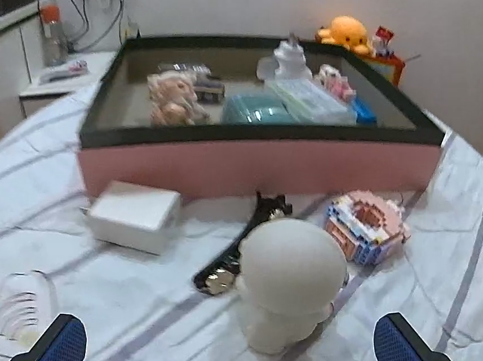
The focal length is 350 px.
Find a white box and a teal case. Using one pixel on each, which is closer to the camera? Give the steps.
White box: pixel (137, 214), depth ≈ 20.5 cm
Teal case: pixel (256, 109), depth ≈ 24.7 cm
Comparison: 20.5 < 24.7
Answer: white box
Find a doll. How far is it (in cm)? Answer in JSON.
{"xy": [171, 102], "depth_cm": 28.3}
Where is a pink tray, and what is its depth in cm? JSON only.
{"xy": [258, 172], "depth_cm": 24.0}
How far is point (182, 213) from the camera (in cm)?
23.4
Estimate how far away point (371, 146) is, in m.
0.235
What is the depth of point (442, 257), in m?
0.215
